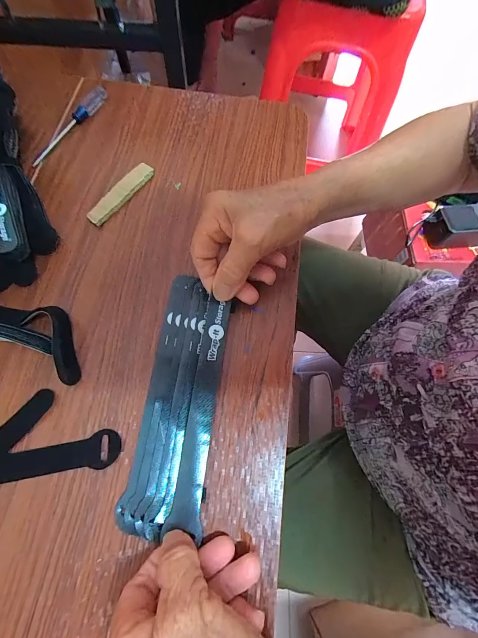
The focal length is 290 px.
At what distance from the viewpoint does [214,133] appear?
0.343 meters

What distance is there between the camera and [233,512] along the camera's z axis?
0.217 m

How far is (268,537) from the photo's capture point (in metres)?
0.211

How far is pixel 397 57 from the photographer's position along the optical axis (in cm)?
65.4

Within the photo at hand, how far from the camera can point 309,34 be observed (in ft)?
2.065

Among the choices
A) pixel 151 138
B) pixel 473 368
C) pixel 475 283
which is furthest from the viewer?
pixel 151 138

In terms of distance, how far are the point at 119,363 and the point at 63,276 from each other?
104mm

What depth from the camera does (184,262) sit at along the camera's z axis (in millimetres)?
283

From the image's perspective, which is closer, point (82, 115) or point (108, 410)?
point (108, 410)

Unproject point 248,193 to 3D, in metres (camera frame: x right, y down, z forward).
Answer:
(0.007, -0.093, 0.218)

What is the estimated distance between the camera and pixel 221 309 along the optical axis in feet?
0.831

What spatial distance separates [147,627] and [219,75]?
148.7cm

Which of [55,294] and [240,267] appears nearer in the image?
[240,267]

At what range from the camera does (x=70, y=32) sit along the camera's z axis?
17.93 inches

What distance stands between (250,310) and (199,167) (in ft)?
0.582

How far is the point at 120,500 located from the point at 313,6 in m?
0.861

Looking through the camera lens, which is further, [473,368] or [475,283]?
[475,283]

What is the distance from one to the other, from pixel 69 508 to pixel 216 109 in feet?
1.396

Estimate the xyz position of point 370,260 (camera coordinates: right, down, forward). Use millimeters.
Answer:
(193, -86, 435)

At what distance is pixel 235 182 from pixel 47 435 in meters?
0.296

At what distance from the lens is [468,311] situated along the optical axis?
8.74 inches

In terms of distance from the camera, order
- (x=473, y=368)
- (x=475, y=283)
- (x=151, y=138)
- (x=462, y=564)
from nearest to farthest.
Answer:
(x=473, y=368)
(x=475, y=283)
(x=462, y=564)
(x=151, y=138)

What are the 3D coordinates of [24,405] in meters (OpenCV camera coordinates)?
(-0.169, 0.068, 0.230)
